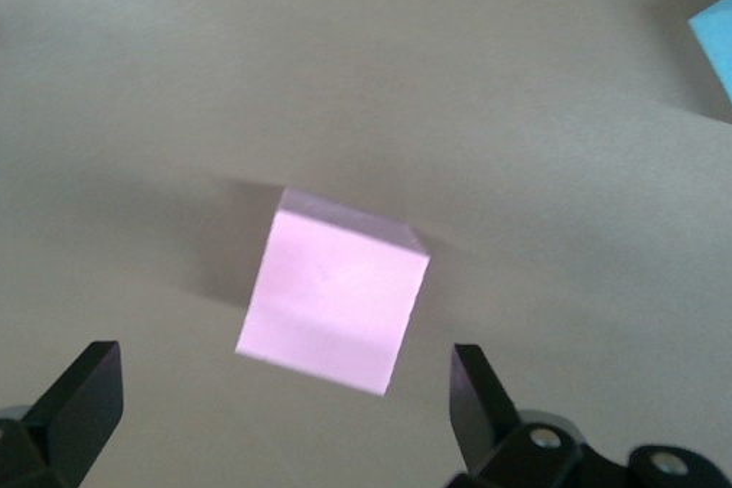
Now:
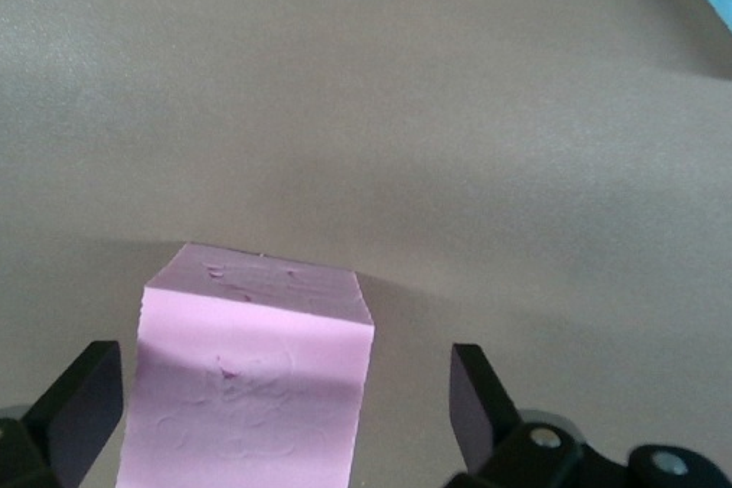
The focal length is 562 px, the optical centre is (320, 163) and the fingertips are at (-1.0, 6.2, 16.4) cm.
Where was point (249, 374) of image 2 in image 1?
[338, 278]
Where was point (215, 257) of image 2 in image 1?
[310, 200]
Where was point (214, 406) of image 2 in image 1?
[312, 297]
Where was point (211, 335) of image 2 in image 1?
[316, 247]
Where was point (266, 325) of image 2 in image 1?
[353, 246]
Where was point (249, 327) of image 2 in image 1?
[342, 245]
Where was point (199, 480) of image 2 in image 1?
[295, 344]
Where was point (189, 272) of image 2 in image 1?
[298, 205]
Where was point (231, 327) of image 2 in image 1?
[330, 243]
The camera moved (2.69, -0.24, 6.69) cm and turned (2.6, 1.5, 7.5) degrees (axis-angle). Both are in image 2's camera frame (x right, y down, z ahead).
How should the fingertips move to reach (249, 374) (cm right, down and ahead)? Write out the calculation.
Same point in image 1: (338, 278)
Lens distortion: small
Without the rotation = (338, 278) rotated by (-2.6, -1.5, -7.5) degrees = (340, 302)
Parallax in x = 340 - 249 = 91 px
Pixels from centre = 340 - 320 = 20 px
Depth = (focal length * move right - pixels from centre * move ahead) / parallax = (562 * 2.69 - 20 * 6.69) / 91 = (1511.78 - 133.8) / 91 = 1377.98 / 91 = 15.1 cm
Right of the camera = (x - centre x) * depth / focal length = (249 - 320) * 15.1 / 562 = -1.9 cm
Down from the camera = (y - centre y) * depth / focal length = (374 - 163) * 15.1 / 562 = 5.7 cm
Offset = (right, down, depth) - fingertips = (-1.9, 5.7, 15.1) - (-1.0, 6.2, 16.4) = (-0.9, -0.5, -1.3) cm
Between the fingers? yes
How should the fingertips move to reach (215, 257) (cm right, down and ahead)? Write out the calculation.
Same point in image 1: (310, 200)
Lens distortion: small
Without the rotation = (310, 200) rotated by (-2.6, -1.5, -7.5) degrees = (302, 228)
Parallax in x = 302 - 215 = 87 px
Pixels from centre = 302 - 320 = -18 px
Depth = (focal length * move right - pixels from centre * move ahead) / parallax = (562 * 2.69 - (-18) * 6.69) / 87 = (1511.78 - (-120.42)) / 87 = 1632.2 / 87 = 18.8 cm
Right of the camera = (x - centre x) * depth / focal length = (215 - 320) * 18.8 / 562 = -3.5 cm
Down from the camera = (y - centre y) * depth / focal length = (257 - 163) * 18.8 / 562 = 3.1 cm
Offset = (right, down, depth) - fingertips = (-3.5, 3.1, 18.8) - (-1.0, 6.2, 16.4) = (-2.5, -3.1, 2.4) cm
Between the fingers? no
